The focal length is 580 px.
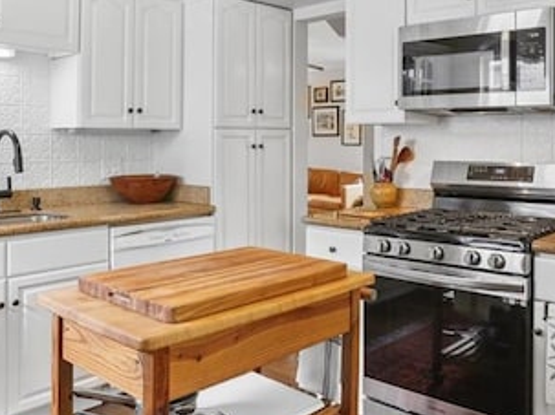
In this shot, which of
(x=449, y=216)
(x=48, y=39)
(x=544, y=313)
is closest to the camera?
(x=544, y=313)

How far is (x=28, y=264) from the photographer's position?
2.87 metres

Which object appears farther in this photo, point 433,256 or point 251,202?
point 251,202

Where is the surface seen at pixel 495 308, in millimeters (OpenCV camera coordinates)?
(848, 391, 2189)

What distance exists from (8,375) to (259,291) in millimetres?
1905

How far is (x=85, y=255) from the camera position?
10.0 feet

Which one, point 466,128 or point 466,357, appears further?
point 466,128

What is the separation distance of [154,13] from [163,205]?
1.18 metres

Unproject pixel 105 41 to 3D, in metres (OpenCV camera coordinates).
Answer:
(-0.97, -0.97, 3.45)

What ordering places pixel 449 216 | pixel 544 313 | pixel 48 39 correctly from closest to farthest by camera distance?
pixel 544 313 → pixel 449 216 → pixel 48 39

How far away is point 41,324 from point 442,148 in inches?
84.9

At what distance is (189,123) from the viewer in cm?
376

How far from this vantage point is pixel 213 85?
3570mm

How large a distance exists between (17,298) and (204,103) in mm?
1481

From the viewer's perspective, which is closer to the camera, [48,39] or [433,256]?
[433,256]

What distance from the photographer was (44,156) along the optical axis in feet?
11.9

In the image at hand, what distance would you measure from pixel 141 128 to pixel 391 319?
6.80 feet

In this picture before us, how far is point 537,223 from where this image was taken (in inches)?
95.6

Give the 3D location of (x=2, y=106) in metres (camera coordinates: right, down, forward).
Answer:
(-1.48, -0.57, 3.44)

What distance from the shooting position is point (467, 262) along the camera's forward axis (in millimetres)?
2233

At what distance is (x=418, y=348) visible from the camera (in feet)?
8.09

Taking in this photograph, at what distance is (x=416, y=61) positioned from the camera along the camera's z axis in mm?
2748

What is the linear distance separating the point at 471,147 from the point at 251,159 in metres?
1.44
